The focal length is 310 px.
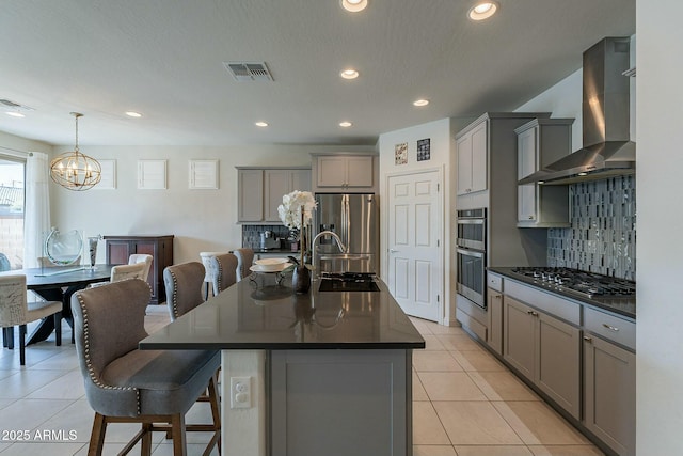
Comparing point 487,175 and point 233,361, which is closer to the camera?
point 233,361

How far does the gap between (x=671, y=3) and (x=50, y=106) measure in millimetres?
5370

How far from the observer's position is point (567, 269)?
111 inches

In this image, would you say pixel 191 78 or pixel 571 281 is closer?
pixel 571 281

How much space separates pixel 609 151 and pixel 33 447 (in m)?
4.07

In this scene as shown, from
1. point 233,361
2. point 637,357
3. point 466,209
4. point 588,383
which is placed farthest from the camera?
point 466,209

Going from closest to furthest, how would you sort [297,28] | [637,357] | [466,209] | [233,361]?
[233,361] < [637,357] < [297,28] < [466,209]

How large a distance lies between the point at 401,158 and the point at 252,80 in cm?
235

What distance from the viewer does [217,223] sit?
5.58 m

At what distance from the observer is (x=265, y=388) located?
1184 mm

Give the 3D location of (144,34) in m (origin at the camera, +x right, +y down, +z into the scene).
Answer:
(-1.42, -1.39, 2.21)

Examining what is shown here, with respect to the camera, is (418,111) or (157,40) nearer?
(157,40)

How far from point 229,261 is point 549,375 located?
262 centimetres

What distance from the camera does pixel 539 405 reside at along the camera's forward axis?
227 centimetres

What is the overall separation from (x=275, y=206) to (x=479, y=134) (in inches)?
132

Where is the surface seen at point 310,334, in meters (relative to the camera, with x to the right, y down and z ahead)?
(-0.12, 0.40, 1.16)

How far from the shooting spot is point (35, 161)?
505cm

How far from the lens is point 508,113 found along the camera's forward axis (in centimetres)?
305

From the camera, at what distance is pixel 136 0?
74.0 inches

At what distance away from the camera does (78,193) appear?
554 cm

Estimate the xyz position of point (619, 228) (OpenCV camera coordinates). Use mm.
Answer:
(2147, 0, 2369)

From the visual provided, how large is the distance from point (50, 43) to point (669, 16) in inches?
147

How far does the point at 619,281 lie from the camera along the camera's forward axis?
2283 mm
